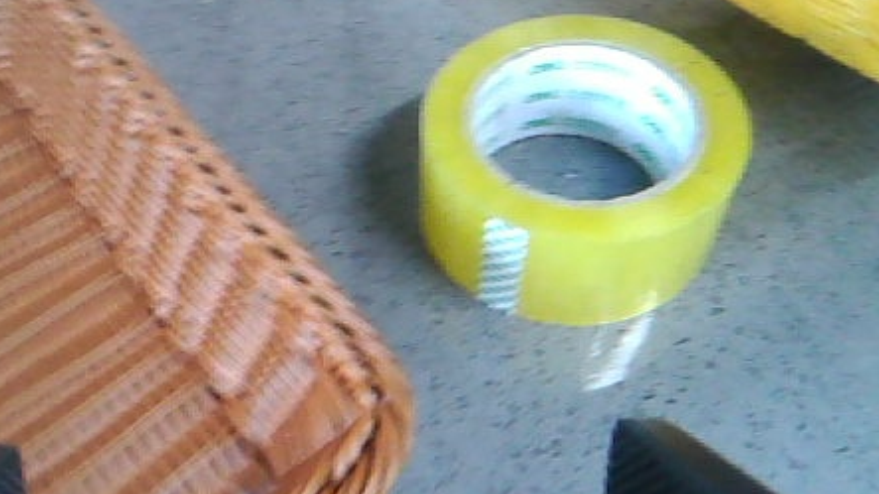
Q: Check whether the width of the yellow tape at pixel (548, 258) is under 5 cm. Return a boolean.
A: false
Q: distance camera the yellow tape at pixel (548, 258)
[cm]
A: It's roughly 31.6 cm from the lens.
